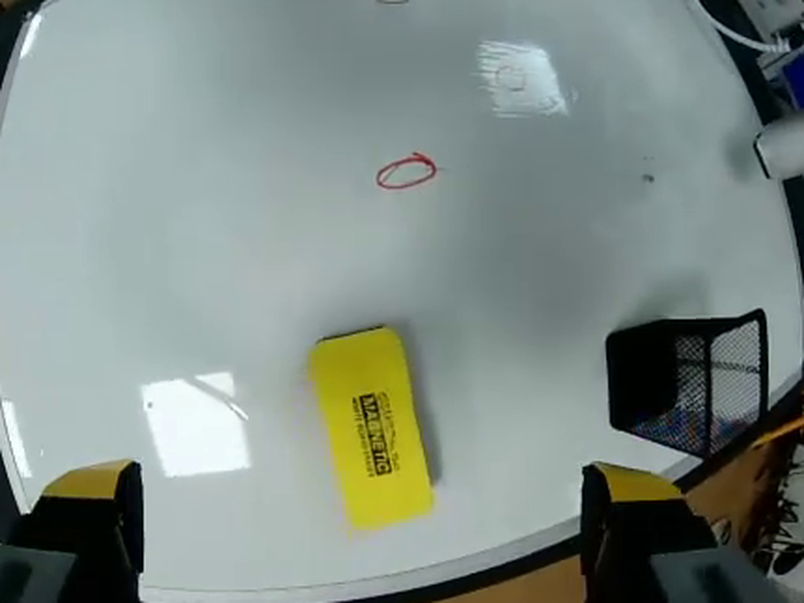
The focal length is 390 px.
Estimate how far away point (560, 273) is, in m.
0.237
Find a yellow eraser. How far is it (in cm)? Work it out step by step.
Pixel: (359, 370)
Endpoints: (331, 437), (417, 418)
Size in the image = √((417 - 331)² + (437 - 418)²) = 88 px
Real size ≈ 4.6 cm
Distance = focal length · real size / size in the image = 390 · 4.6 / 88 = 20.4 cm
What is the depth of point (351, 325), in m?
0.227
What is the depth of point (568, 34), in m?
0.254
